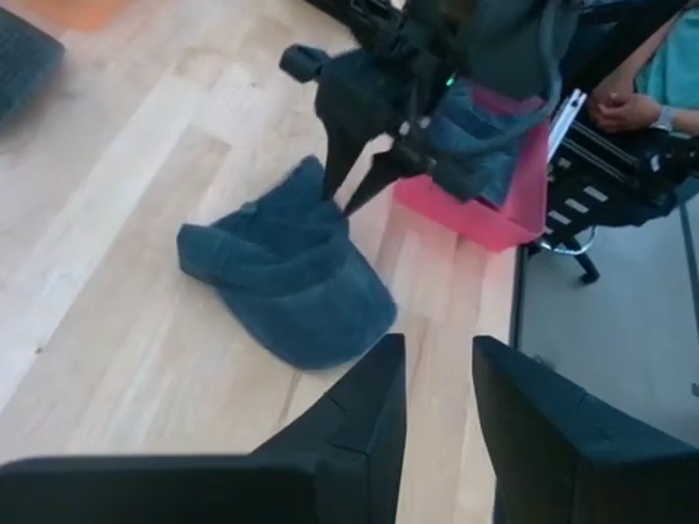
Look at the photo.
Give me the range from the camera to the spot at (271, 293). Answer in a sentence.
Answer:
The depth is 41.6 centimeters.
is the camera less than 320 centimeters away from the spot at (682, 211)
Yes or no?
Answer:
yes
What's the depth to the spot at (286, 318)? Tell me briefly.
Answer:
Roughly 42.0 centimeters.
